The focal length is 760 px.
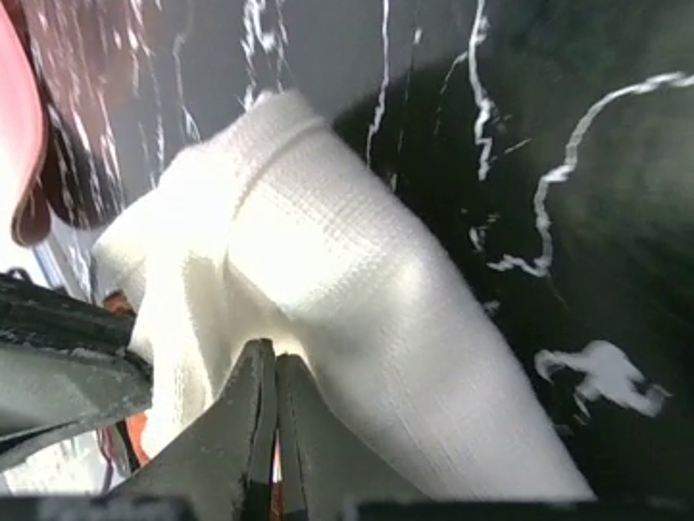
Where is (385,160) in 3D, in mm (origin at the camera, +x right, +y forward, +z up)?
(7, 149, 20)

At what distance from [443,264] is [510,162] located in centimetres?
1.9

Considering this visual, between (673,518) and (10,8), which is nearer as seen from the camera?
(673,518)

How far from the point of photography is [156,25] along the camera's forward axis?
241 mm

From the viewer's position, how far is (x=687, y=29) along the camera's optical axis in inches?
3.45

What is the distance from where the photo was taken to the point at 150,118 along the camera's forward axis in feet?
0.910

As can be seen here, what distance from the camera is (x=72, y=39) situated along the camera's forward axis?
0.353m

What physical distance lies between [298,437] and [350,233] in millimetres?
41

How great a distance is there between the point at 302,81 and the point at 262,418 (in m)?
0.090

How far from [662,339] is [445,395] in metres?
0.034

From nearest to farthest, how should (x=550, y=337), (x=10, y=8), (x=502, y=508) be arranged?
(x=502, y=508) < (x=550, y=337) < (x=10, y=8)

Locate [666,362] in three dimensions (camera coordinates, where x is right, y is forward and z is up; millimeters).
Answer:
(42, 104, -14)

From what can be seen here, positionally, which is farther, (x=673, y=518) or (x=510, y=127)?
(x=510, y=127)

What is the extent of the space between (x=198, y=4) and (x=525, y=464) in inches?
6.00

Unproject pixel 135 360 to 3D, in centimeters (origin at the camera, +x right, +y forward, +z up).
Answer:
(-4.2, 14.6, -2.0)

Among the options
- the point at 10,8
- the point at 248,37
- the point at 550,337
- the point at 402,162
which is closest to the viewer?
the point at 550,337

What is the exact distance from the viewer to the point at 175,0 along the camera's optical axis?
221 millimetres

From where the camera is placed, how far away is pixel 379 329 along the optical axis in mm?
126

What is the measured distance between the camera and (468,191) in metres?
0.129

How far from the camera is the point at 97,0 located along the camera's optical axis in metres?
0.296

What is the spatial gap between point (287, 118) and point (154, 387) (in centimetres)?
5.8

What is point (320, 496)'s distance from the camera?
0.248 ft

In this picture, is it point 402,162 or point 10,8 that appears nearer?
point 402,162
